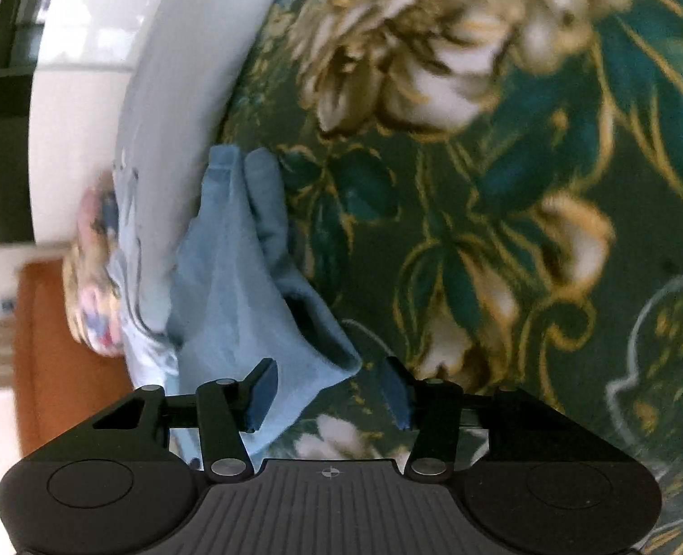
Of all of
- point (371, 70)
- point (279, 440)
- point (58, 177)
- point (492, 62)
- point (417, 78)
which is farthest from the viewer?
point (58, 177)

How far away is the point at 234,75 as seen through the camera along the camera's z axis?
10.88 inches

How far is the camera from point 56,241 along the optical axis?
1.471 m

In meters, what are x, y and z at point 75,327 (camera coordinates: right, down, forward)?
(-1.048, 0.186, 1.018)

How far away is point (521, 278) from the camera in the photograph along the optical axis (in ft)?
0.354

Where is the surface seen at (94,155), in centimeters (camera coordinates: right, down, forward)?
(-123.5, -63.4, 128.5)

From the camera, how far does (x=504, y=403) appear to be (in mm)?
79

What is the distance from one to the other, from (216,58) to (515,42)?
27.6 centimetres

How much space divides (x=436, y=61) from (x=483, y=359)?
5.12 inches

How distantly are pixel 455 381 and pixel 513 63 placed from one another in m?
0.131

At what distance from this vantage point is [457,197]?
12.7 cm

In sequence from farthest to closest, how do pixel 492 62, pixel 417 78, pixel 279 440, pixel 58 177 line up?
pixel 58 177
pixel 279 440
pixel 417 78
pixel 492 62

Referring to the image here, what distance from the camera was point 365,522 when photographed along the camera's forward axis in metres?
0.041

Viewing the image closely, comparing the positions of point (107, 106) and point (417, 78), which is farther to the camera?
point (107, 106)

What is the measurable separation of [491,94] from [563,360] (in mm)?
101

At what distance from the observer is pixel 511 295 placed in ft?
0.365

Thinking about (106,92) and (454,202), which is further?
(106,92)

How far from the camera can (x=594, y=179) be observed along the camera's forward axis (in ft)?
0.275

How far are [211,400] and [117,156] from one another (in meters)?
1.403

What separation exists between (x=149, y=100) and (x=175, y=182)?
37.4cm

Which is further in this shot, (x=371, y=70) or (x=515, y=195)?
(x=371, y=70)

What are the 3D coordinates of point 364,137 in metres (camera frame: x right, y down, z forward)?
(0.012, -0.073, 0.165)

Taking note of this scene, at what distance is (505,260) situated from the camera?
0.371ft
